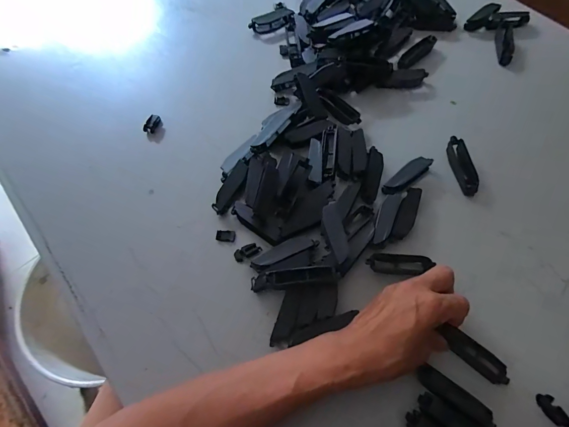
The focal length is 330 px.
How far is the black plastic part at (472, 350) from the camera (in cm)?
31.9
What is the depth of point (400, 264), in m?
0.351
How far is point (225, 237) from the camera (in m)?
0.380
